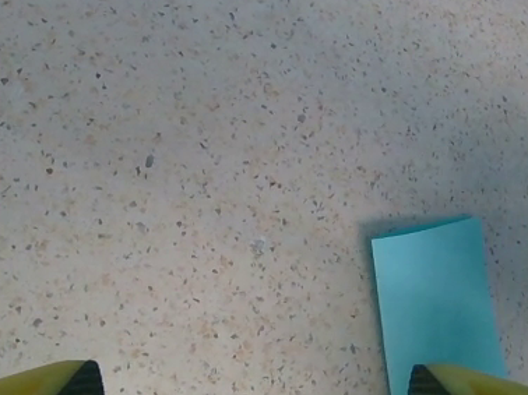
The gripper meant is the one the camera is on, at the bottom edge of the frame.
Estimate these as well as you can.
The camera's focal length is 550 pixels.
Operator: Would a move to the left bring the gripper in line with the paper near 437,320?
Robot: No.
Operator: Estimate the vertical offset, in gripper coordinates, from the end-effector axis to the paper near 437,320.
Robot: Down by 124 mm.
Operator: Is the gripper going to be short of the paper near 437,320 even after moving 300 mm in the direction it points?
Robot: No.
